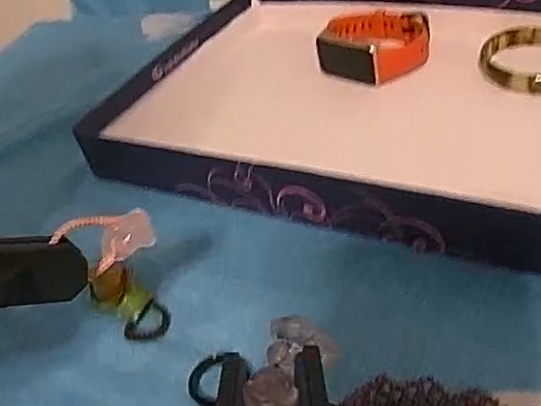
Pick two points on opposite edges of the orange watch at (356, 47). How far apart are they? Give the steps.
Actual size ≈ 6.4 cm
Endpoints: (316, 47), (428, 47)
Size in pixels = 428 - 316 = 112 px
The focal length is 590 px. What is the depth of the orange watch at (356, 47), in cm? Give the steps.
Distance = focal length * actual size / size in pixels = 590 * 6.4 / 112 = 33.7 cm
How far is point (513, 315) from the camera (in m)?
0.192
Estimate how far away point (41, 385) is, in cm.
22.2
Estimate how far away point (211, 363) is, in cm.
20.9
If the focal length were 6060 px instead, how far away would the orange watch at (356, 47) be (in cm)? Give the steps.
Distance = focal length * actual size / size in pixels = 6060 * 6.4 / 112 = 346.3 cm
